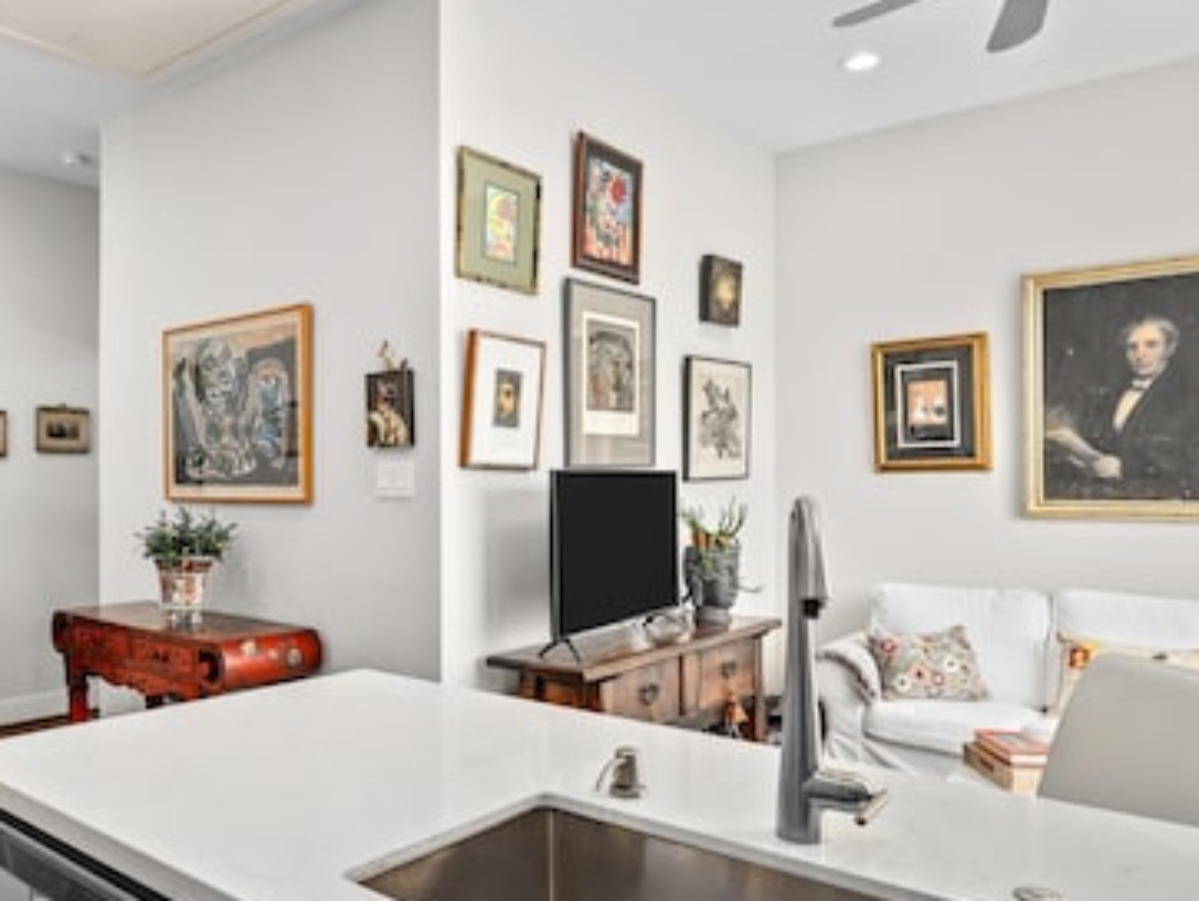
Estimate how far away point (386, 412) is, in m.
3.059
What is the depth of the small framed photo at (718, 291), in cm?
430.1
